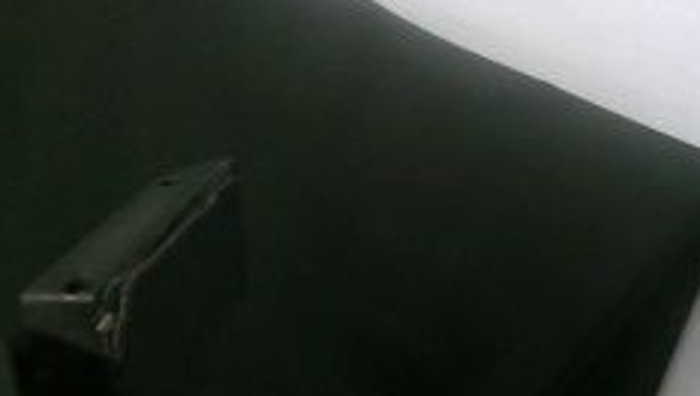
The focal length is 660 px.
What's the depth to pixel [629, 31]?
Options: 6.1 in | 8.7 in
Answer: 6.1 in
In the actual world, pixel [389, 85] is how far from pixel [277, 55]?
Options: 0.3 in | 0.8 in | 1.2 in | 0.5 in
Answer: 1.2 in
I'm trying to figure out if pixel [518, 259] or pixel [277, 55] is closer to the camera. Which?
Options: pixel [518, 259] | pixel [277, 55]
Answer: pixel [518, 259]
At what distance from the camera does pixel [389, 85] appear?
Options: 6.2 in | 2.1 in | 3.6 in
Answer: 6.2 in
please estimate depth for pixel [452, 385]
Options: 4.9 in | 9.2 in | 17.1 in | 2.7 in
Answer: 4.9 in
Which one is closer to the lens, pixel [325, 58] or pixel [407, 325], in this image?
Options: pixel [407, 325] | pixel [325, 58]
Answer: pixel [407, 325]
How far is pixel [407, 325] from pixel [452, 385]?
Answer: 0.6 in
